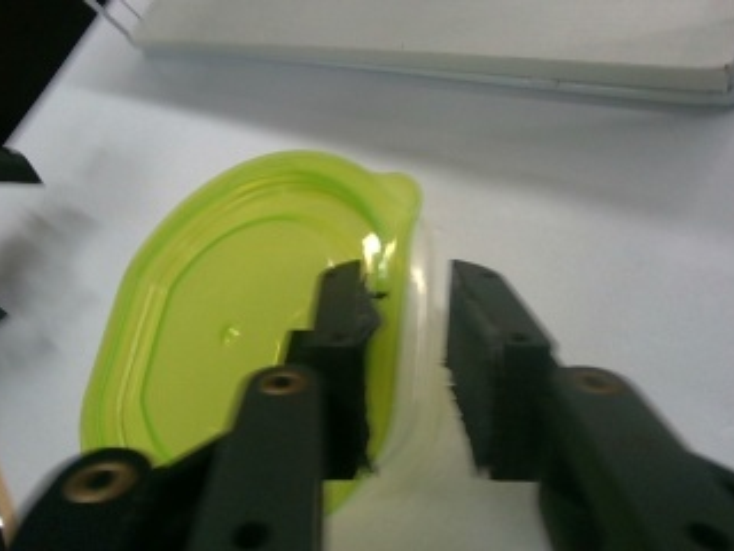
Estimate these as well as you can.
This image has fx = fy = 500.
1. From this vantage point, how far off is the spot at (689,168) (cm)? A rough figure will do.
approximately 14cm
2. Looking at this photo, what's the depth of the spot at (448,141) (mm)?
approximately 195mm
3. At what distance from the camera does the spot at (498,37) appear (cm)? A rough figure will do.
approximately 18cm
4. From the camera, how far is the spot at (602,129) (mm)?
approximately 163mm
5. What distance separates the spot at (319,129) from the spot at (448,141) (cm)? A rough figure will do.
approximately 7cm
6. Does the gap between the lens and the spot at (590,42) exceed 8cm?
yes
